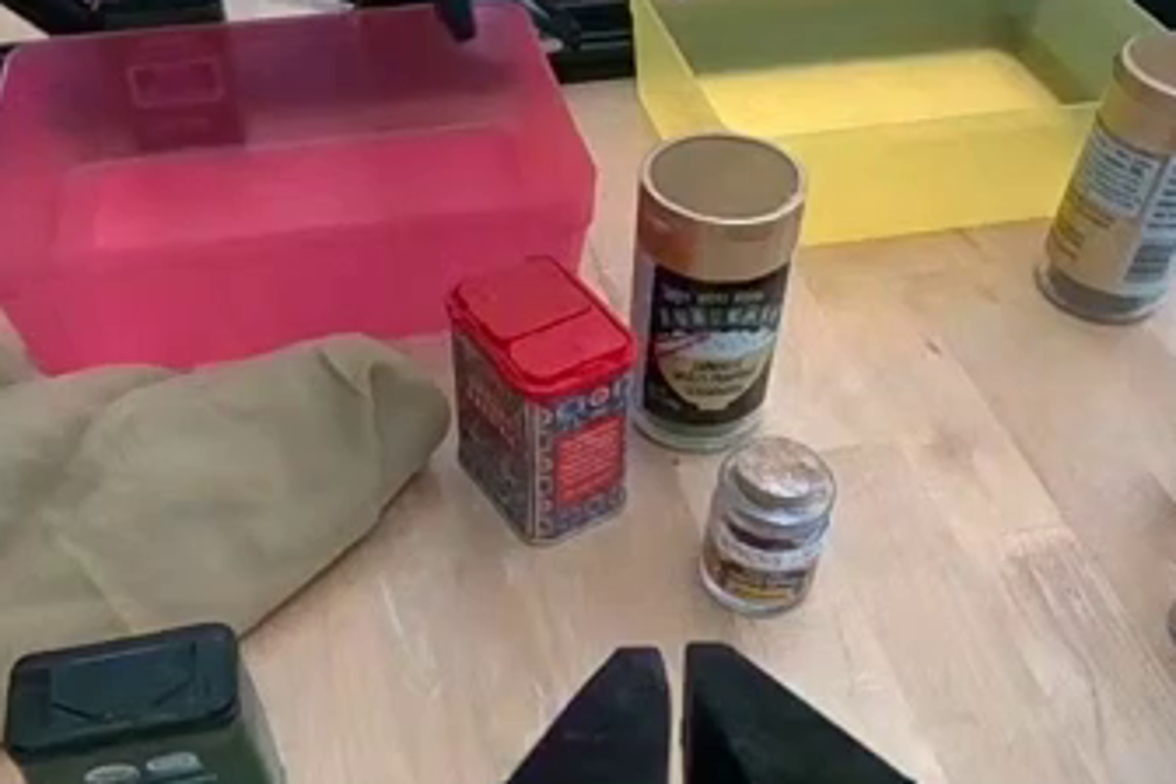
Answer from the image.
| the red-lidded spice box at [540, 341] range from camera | 15.0 in |
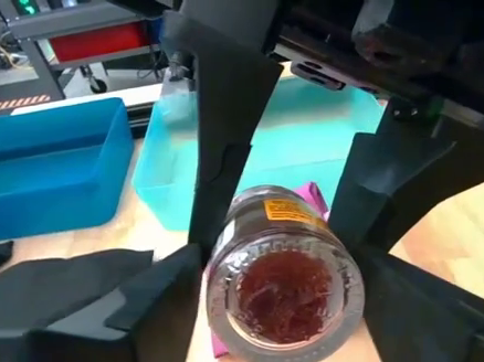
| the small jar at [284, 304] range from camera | 3.5 in |
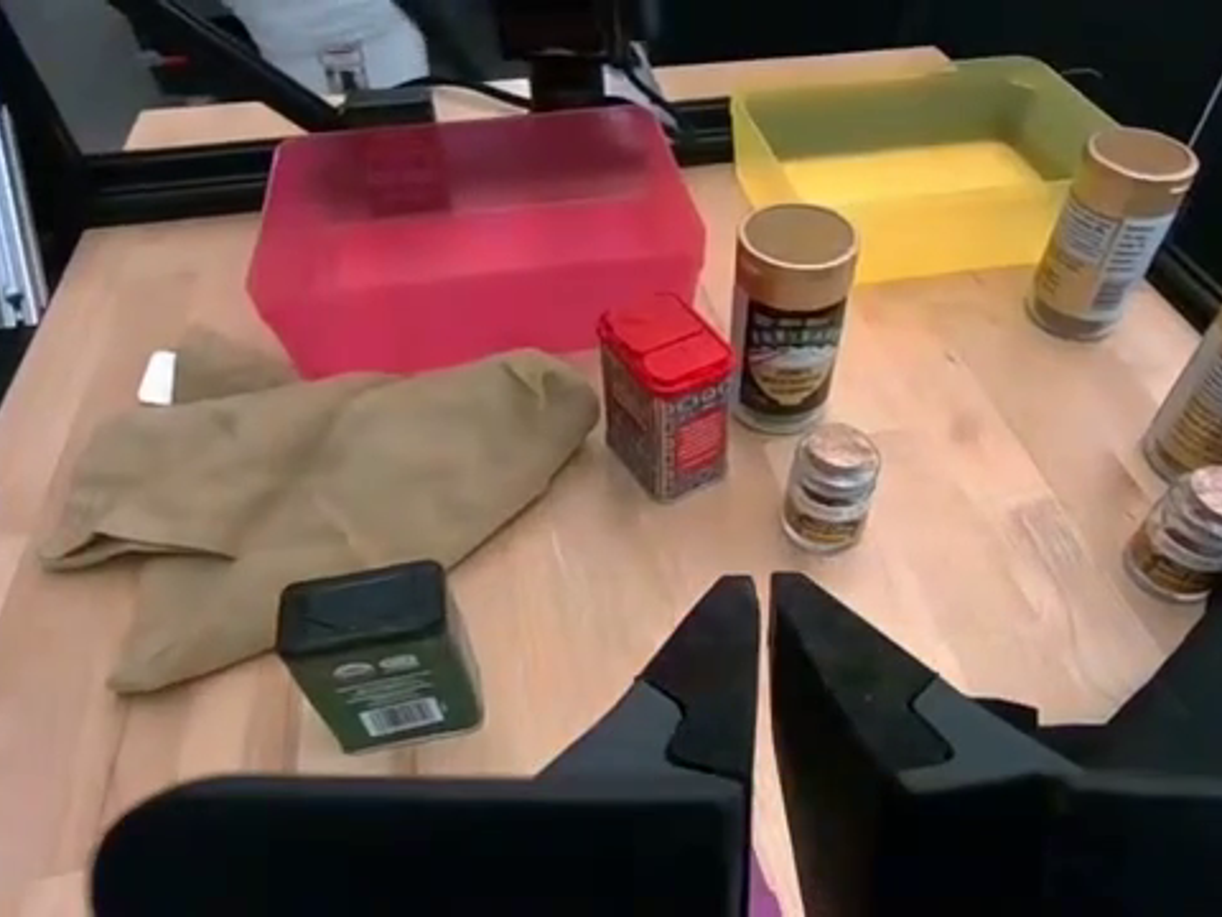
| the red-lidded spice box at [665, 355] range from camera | 15.0 in |
